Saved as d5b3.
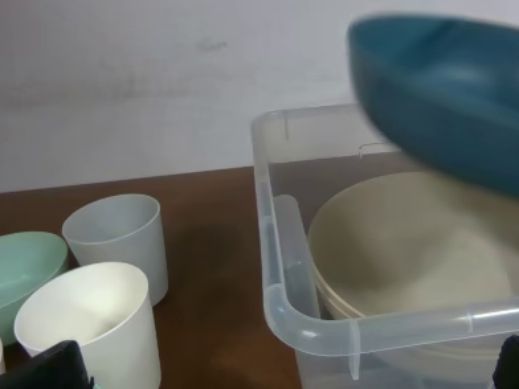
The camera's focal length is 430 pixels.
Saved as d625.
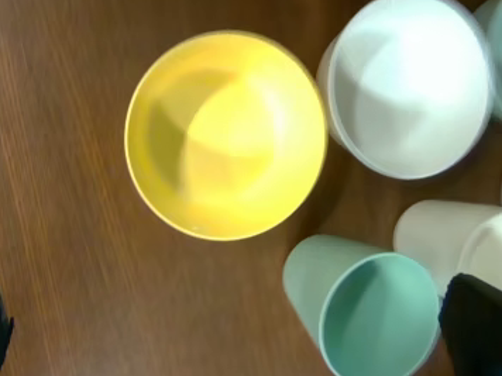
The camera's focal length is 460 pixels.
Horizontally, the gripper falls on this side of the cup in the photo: left
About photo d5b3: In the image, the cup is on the left.
